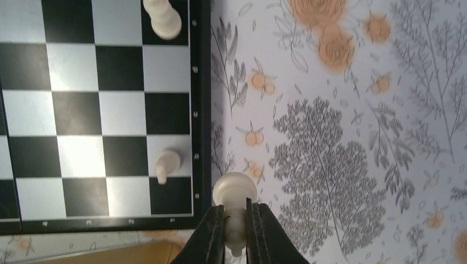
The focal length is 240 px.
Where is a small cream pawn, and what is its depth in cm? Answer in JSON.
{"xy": [167, 163], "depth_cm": 16.9}
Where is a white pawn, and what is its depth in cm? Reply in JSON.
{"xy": [166, 20], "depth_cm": 13.9}
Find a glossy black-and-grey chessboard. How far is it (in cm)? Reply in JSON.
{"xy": [104, 102], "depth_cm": 16.7}
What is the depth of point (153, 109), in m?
0.171
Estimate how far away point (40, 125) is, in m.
0.166
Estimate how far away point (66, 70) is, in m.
0.162
